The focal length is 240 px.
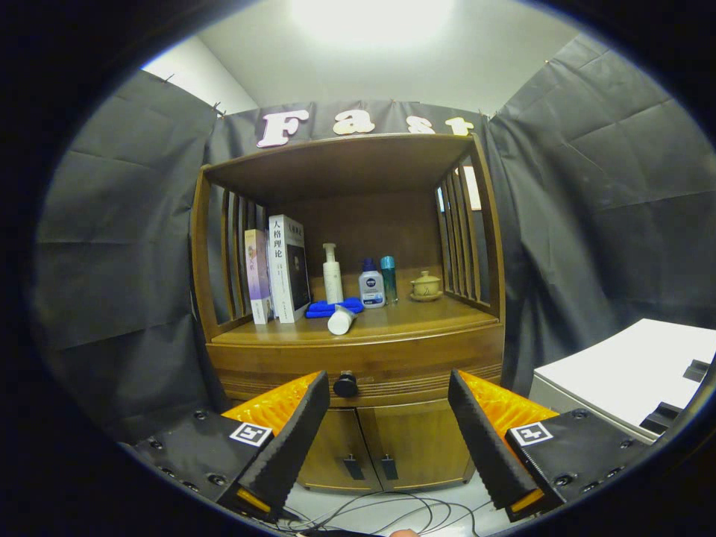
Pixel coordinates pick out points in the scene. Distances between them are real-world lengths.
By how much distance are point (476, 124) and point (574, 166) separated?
1.106 meters

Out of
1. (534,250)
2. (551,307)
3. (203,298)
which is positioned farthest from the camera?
(534,250)

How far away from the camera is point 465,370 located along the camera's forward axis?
13.50 inches

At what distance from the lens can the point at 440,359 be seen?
346 millimetres

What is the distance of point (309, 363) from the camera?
36.2cm

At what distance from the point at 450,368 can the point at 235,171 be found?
0.601m

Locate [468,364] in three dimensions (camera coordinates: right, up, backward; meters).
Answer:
(0.176, -0.181, -0.342)

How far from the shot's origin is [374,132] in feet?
4.524

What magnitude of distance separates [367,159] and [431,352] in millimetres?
445

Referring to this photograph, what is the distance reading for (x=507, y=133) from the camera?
1174 mm

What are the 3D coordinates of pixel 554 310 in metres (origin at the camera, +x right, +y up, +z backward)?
(0.828, -0.201, -0.778)

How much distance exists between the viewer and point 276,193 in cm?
62.2

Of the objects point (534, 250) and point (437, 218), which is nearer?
point (437, 218)

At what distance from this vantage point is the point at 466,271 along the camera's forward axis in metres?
0.494

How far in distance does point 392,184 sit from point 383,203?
8.9cm

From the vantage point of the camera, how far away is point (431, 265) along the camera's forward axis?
2.317 ft

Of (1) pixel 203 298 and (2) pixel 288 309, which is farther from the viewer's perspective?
(2) pixel 288 309

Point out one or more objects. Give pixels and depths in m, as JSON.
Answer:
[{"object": "cabinet doors", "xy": [377, 447], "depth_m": 0.350}, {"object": "drawer", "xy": [358, 373], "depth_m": 0.356}, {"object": "tabletop", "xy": [426, 317], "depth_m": 0.448}, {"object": "fallen white bottle", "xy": [342, 320], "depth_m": 0.390}]
